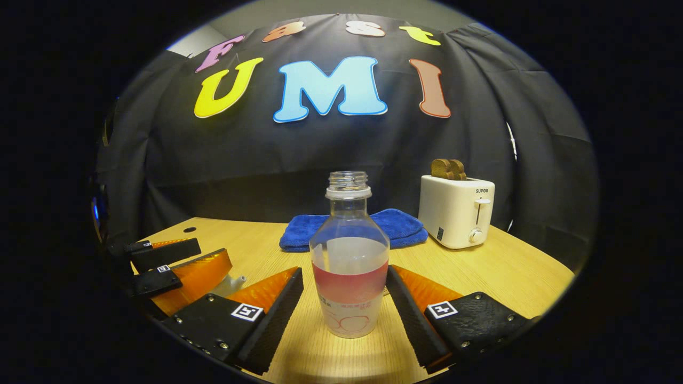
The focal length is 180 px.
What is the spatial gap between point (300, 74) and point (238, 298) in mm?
676

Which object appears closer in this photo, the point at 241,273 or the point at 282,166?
the point at 241,273

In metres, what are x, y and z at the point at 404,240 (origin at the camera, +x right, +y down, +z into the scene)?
(0.136, 0.109, 0.343)

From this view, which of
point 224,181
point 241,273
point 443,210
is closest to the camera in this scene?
point 241,273

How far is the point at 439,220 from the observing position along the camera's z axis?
0.328 metres

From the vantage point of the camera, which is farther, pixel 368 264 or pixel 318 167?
pixel 318 167

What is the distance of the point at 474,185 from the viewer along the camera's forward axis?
0.247m

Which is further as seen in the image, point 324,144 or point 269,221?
point 269,221

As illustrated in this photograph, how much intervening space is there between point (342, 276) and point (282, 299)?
4.4 centimetres

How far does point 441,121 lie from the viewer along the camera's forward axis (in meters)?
0.468

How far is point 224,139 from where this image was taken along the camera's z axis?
460mm

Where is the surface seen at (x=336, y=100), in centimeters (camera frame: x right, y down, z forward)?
(-1.9, -34.7, 45.5)

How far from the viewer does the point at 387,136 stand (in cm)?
47.6

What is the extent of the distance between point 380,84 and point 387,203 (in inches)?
18.38

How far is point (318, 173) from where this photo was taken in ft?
1.624

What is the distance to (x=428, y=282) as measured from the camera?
98 millimetres

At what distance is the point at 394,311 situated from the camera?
165mm

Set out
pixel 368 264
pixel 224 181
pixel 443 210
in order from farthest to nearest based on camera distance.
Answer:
pixel 224 181 → pixel 443 210 → pixel 368 264

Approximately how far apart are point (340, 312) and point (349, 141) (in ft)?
1.552

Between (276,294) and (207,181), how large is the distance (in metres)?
0.644

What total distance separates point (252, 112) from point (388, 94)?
46.1 cm

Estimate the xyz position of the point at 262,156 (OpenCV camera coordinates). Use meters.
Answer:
(-0.252, -0.145, 0.479)

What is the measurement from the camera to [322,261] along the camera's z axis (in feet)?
0.332
